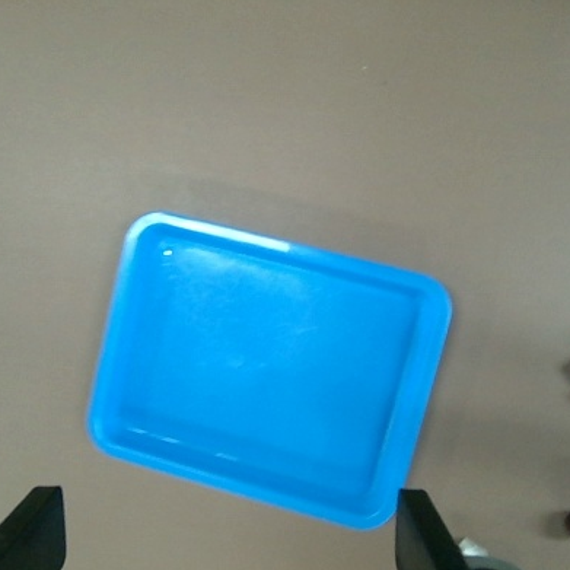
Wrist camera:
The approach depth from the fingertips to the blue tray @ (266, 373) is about 0.433 m.
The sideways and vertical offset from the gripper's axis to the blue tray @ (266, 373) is 0.010 m to the right and 0.046 m down.
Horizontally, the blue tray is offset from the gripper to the right.
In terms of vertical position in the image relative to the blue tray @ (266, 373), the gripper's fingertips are further down.
